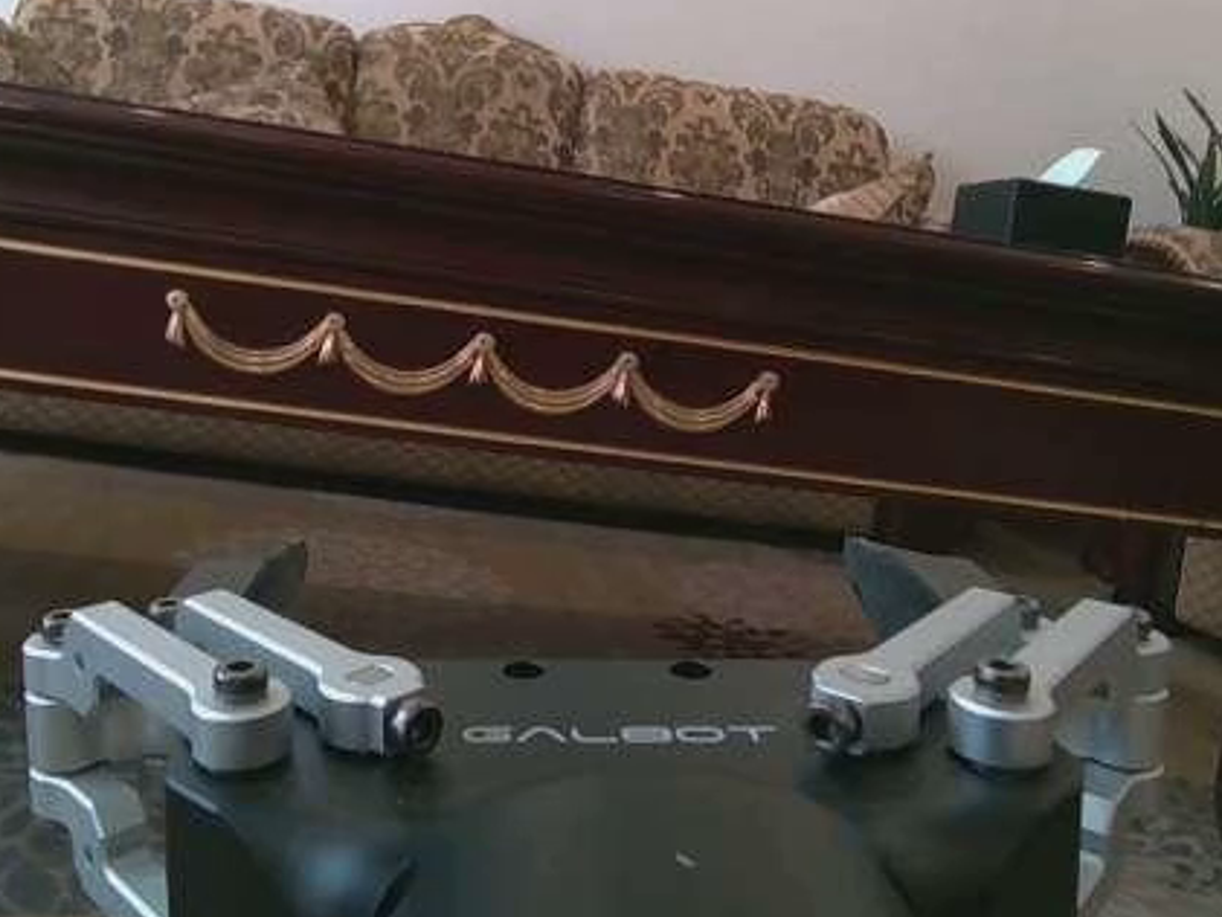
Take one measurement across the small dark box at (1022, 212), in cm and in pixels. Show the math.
Actual size ≈ 16.4 cm
Edge pixels: (957, 203), (1127, 227)
Size in the image = √((1127 - 957)² + (227 - 203)²) = 172 px
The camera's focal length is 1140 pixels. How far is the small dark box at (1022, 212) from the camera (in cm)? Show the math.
Distance = focal length × actual size / size in the image = 1140 × 16.4 / 172 = 108.7 cm
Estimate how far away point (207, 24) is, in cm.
251.5
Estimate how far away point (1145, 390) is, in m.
0.902
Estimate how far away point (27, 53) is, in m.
2.078
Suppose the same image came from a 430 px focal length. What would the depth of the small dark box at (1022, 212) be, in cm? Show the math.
Distance = focal length × actual size / size in the image = 430 × 16.4 / 172 = 41.0 cm
